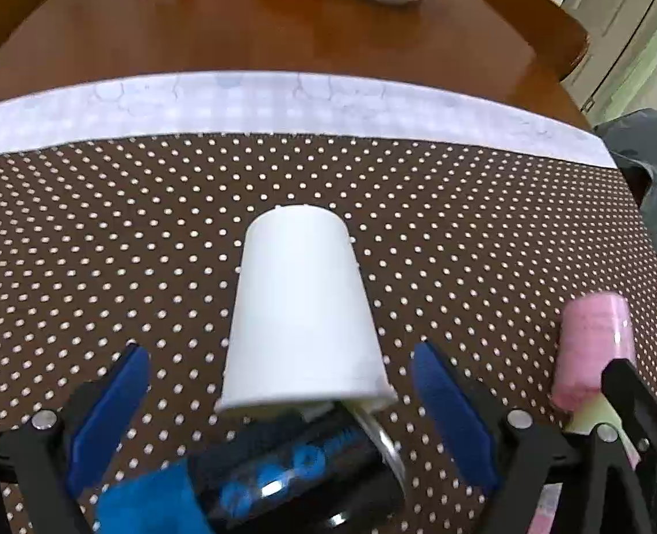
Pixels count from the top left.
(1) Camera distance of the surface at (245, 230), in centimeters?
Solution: 20.3 centimeters
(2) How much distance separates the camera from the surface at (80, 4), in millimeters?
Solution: 296 millimeters
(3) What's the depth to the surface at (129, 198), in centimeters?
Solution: 19.5 centimeters
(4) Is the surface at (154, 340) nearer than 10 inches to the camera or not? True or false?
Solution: true
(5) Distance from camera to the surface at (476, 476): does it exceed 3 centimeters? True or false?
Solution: true
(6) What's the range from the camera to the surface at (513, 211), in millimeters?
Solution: 259 millimeters
